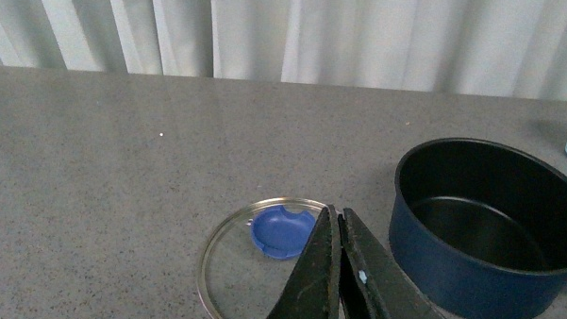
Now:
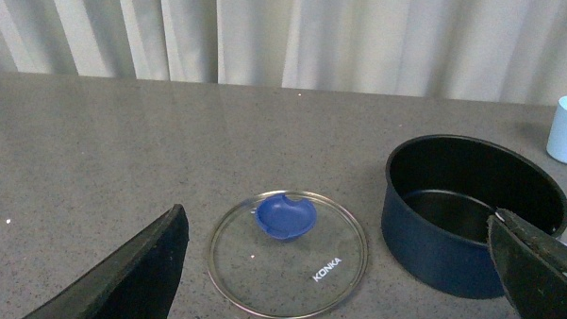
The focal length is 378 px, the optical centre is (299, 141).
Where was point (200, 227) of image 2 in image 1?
[191, 240]
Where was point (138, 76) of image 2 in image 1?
[129, 70]
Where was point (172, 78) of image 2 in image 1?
[165, 72]
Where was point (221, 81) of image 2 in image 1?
[217, 75]
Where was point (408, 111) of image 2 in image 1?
[416, 108]
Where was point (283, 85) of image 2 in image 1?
[282, 79]
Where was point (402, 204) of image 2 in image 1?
[413, 218]
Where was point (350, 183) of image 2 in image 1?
[354, 189]
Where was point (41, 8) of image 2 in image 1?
out of view
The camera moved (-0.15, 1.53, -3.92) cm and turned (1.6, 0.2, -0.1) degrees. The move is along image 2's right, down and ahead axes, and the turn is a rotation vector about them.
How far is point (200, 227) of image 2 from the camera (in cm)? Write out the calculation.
Same point in image 1: (191, 240)
Lens distortion: small
With the camera's turn undone = (191, 240) rotated by (-1.6, -0.2, 0.1) degrees = (189, 251)
Parallax in y = 251 - 227 = 24 px
Pixels from centre = 251 - 141 = 110 px
Depth = (focal length * move down - pixels from centre * move ahead) / parallax = (378 * 1.53 - 110 * (-3.92)) / 24 = (578.34 - (-431.2)) / 24 = 1009.54 / 24 = 42.1 cm
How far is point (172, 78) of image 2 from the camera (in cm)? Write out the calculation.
Same point in image 1: (165, 72)
Lens distortion: small
With the camera's turn undone = (165, 72) rotated by (-1.6, -0.2, 0.1) degrees = (164, 83)
Parallax in x = 164 - 172 = -8 px, too small to triangulate
Estimated depth ~ 75.6 cm
